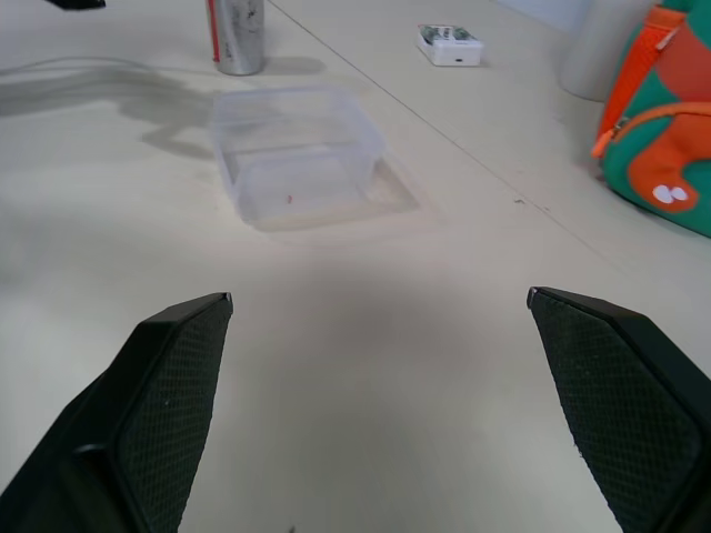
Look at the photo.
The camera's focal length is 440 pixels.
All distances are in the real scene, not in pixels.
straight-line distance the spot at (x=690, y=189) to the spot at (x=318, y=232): 278 millimeters
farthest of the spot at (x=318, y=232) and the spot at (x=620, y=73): The spot at (x=620, y=73)
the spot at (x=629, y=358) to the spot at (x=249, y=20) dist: 462 millimeters
